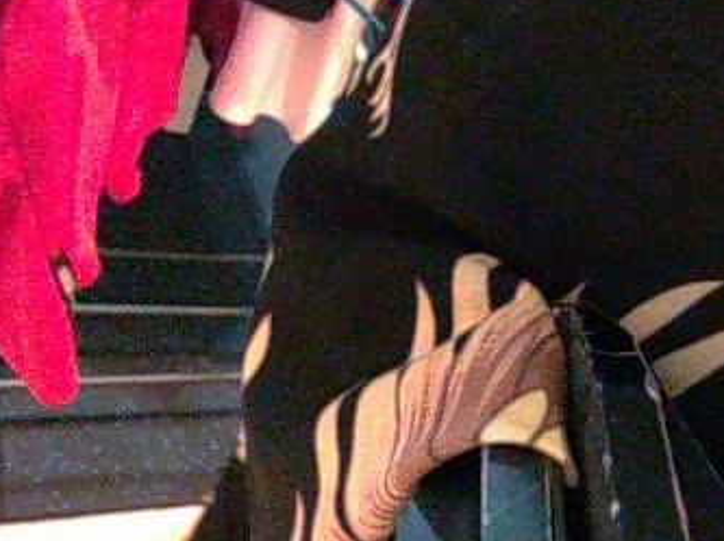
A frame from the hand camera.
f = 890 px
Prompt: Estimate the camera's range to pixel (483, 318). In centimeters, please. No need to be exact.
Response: 10

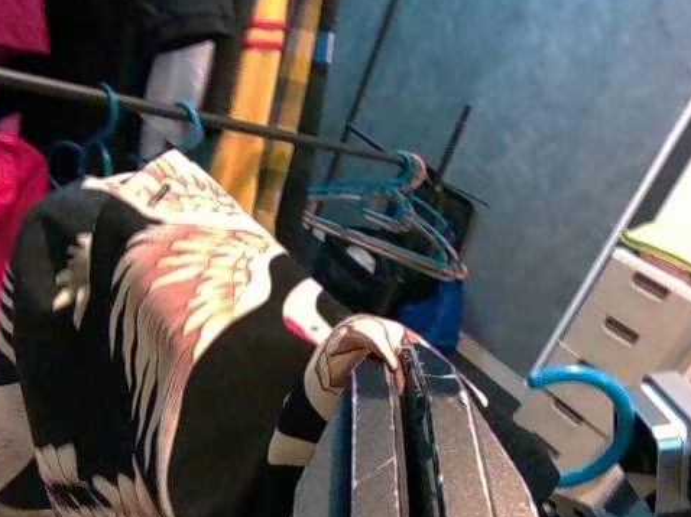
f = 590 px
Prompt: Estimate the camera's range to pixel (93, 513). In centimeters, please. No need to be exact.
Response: 19

